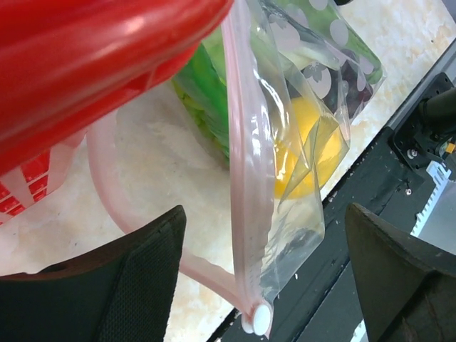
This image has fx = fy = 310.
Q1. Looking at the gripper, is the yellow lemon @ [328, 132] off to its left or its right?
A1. Right for the yellow lemon @ [328, 132].

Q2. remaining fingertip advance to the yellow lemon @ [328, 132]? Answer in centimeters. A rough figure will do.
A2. Roughly 7 cm ahead of the tips.

